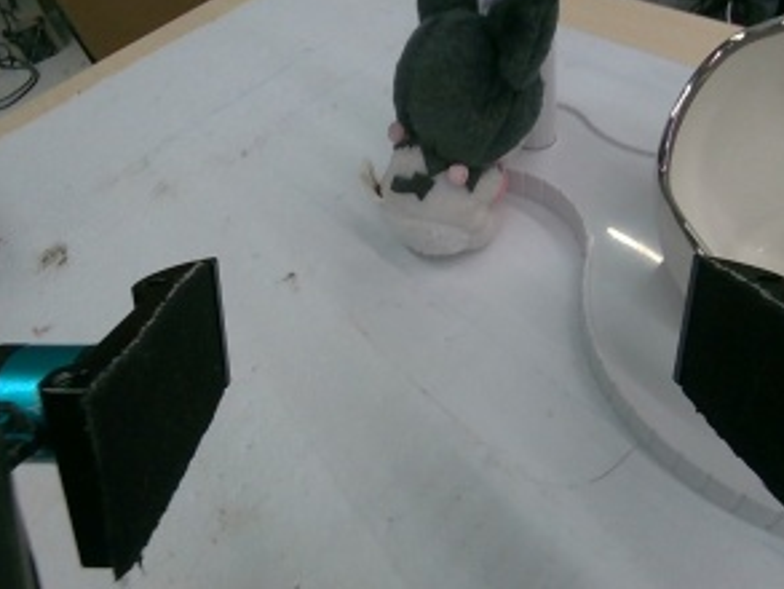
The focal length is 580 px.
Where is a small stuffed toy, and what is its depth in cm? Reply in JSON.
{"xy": [466, 73], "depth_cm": 21.1}
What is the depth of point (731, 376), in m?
0.089
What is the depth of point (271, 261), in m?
0.297
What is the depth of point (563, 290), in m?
0.248
